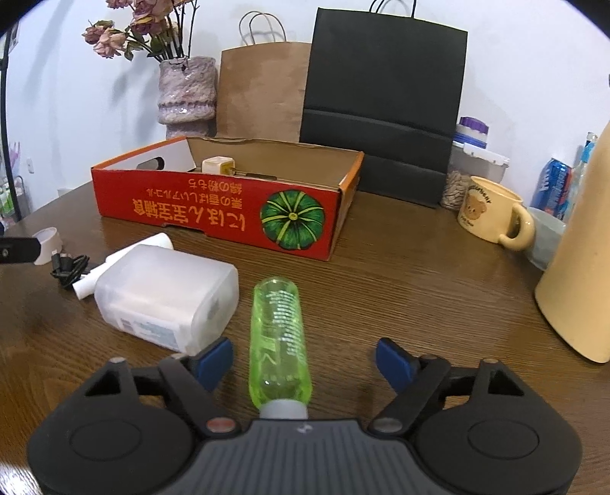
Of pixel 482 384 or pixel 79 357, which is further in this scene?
pixel 79 357

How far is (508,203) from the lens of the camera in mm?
318

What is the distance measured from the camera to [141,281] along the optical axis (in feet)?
0.509

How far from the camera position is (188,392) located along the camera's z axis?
0.221ft

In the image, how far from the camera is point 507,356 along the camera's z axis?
18.1 cm

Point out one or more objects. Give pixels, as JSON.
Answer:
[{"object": "tall cream jug", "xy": [580, 259]}]

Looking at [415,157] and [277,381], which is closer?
[277,381]

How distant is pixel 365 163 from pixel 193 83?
38.1 cm

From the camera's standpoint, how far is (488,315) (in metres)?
0.222

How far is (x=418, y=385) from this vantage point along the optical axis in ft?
0.240

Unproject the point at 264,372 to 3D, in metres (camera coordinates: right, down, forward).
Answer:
(-0.018, 0.043, 0.118)

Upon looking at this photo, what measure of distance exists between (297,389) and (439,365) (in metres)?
0.058

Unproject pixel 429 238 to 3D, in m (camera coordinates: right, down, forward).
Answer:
(0.157, -0.047, 0.336)

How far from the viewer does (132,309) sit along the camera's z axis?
14.3cm

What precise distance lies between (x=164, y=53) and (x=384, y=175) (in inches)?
20.70

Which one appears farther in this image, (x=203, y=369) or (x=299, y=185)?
(x=299, y=185)

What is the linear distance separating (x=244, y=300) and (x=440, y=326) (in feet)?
0.513

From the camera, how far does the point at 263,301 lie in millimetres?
158
